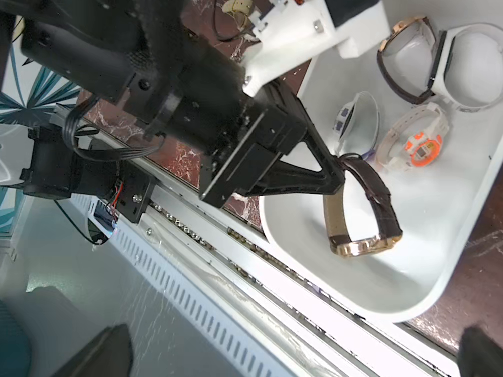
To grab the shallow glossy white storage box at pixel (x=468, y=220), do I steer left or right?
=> Right, no doubt.
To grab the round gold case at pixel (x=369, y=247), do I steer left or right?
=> Right, no doubt.
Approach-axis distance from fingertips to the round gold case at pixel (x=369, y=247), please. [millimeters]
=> 116 mm.
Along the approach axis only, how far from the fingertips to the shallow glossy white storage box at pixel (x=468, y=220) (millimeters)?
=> Looks like 111 mm.
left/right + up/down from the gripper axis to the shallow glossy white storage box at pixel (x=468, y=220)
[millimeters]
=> Move 113 mm to the right and 44 mm down.
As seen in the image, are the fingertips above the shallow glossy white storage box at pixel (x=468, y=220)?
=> No.
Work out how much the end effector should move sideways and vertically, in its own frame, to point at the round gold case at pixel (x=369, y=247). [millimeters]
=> To center the round gold case at pixel (x=369, y=247) on the tool axis, the gripper moves 55 mm to the right and 69 mm down.
